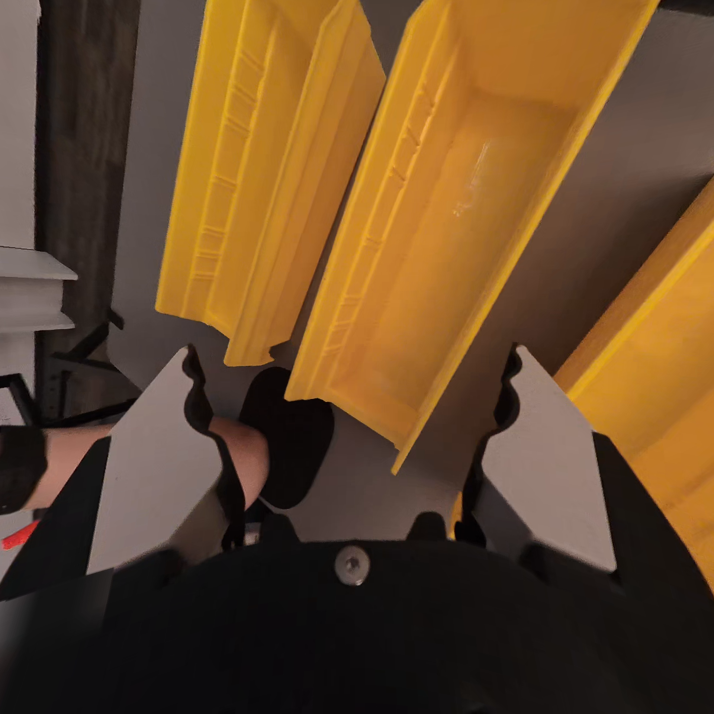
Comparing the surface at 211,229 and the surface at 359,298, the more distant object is the surface at 211,229.
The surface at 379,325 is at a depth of 30.3cm.
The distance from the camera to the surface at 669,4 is 18.3cm.
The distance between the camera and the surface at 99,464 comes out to 7.2cm.
